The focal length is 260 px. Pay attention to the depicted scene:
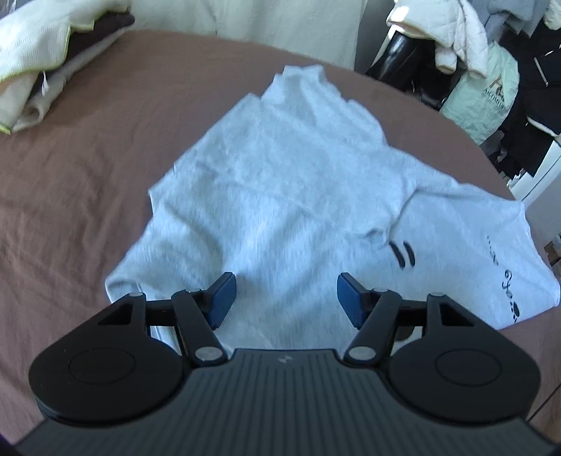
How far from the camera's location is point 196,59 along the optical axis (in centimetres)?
40.7

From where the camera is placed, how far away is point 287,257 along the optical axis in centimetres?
20.1

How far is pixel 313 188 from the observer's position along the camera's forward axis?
0.836ft

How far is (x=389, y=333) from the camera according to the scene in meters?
0.07

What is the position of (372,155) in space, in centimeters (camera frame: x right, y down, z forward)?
(11.9, -8.9, 33.8)

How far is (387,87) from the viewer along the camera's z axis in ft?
2.13

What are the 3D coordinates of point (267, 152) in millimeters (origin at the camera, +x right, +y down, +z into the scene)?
(-17, -68, 255)

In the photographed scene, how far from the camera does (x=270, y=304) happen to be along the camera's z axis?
17.7 centimetres

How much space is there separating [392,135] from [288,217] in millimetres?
325

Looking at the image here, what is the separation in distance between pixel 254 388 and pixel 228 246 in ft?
0.49

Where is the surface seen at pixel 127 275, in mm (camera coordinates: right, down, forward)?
(-99, 34, 142)

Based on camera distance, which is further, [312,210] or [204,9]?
[204,9]

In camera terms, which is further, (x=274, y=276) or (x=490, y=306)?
(x=490, y=306)

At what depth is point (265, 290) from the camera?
0.18m

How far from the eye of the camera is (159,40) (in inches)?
17.06

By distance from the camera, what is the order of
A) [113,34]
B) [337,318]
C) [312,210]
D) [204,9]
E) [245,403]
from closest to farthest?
[245,403]
[337,318]
[312,210]
[113,34]
[204,9]

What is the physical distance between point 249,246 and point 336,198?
10.9 centimetres

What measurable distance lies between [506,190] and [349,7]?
754 mm

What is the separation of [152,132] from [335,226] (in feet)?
0.72

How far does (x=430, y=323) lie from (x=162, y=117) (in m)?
0.32

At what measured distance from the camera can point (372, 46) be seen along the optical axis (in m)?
0.89

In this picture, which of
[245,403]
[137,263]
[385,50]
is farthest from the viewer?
[385,50]

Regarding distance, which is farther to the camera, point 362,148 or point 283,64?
point 283,64
